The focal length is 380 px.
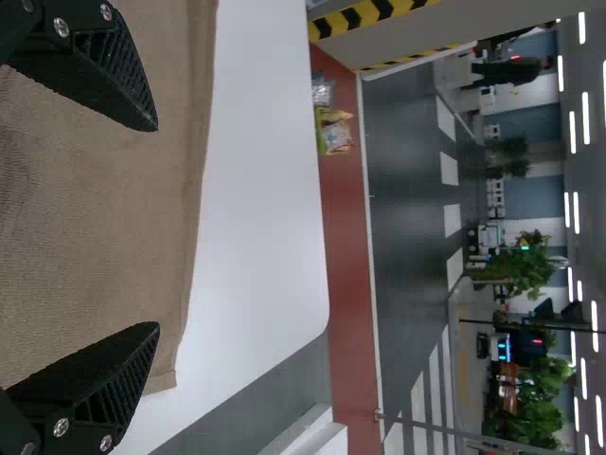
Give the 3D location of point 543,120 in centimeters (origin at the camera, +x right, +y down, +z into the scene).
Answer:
(677.2, -300.8, 1062.3)

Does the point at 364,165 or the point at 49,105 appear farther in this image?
the point at 364,165

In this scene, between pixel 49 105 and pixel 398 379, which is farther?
pixel 398 379

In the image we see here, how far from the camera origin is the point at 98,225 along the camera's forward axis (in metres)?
0.291

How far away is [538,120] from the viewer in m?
10.687

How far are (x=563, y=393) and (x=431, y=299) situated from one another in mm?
8037

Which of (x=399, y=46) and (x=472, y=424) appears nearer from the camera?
(x=399, y=46)

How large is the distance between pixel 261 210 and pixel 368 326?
277.1 cm

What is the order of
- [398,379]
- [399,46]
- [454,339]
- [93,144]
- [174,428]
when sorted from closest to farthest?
[93,144] → [174,428] → [399,46] → [398,379] → [454,339]

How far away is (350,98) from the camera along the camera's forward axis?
2.933 m

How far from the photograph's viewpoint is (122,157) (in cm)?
31.2

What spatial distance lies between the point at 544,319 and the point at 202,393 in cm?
654.5

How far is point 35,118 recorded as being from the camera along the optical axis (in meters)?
0.256

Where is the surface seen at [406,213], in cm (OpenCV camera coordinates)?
(113.0, -13.1, 425.0)

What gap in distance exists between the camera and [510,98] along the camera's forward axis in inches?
425.77

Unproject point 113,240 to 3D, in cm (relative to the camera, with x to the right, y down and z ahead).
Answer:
(-15.8, 1.2, 30.1)

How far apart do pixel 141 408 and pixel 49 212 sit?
18.3 cm

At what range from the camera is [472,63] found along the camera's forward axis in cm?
635.0

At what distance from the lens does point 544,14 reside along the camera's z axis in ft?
7.302

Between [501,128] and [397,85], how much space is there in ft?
28.332

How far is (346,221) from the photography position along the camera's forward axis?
2758 mm

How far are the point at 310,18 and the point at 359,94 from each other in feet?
3.114

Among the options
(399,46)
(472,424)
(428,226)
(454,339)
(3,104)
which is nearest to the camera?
(3,104)
